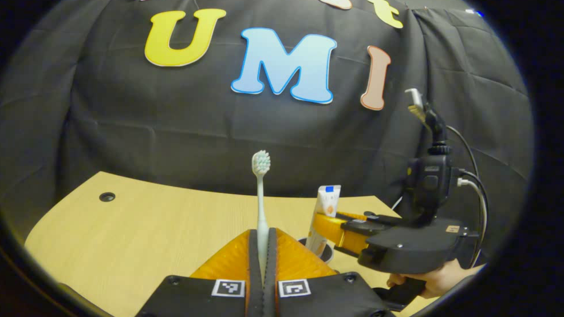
depth from camera for point column 300, row 87
(Unit: inches) Answer: 25.9
Estimate the real-world distance between the light wooden desk seen at column 142, row 234 and point column 198, row 106. (Unit: inches) Answer: 20.9
20 in: is the light wooden desk seen at column 142, row 234 farther than that from the camera? True or false? Answer: False.
What's the distance between point column 389, row 74 and point column 224, row 122 in inches? Answer: 32.7
